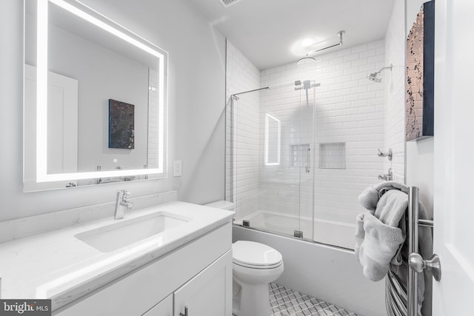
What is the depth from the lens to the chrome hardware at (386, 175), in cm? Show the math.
Opposite edges: (378, 176), (392, 176)
True size parallel to the image plane ≈ 13.7 cm
Size in the image = 392 - 378 = 14 px
Focal length ≈ 200 px
Distance from the camera = focal length * true size / size in the image = 200 * 13.7 / 14 = 195.7 cm
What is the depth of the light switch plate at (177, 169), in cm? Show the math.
Opposite edges: (177, 160), (177, 176)
True size parallel to the image plane ≈ 13.4 cm
Size in the image = 176 - 160 = 16 px
Distance from the camera = focal length * true size / size in the image = 200 * 13.4 / 16 = 167.5 cm
